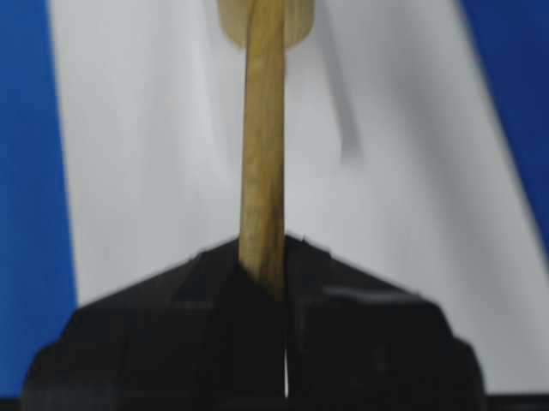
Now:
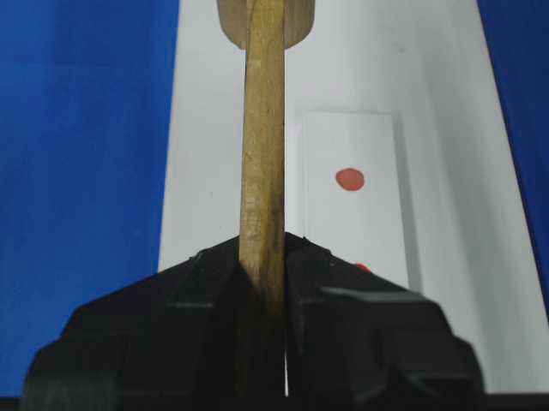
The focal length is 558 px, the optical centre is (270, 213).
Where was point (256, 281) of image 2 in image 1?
moved
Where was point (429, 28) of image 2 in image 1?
out of view
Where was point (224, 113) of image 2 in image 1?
out of view
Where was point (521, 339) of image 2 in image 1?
[423, 43]
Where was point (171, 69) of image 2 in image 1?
out of view
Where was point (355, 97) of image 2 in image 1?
out of view
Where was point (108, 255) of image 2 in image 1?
[16, 43]
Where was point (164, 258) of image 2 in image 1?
[70, 33]
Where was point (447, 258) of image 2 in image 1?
out of view
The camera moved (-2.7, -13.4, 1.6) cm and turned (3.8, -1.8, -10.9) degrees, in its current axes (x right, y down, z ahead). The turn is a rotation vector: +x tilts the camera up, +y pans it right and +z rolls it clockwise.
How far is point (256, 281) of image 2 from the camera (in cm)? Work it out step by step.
In image 1: it moved, so can't triangulate
Depth: about 12.2 cm
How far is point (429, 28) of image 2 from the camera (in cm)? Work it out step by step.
In image 1: out of view, so can't triangulate
Depth: about 42.3 cm
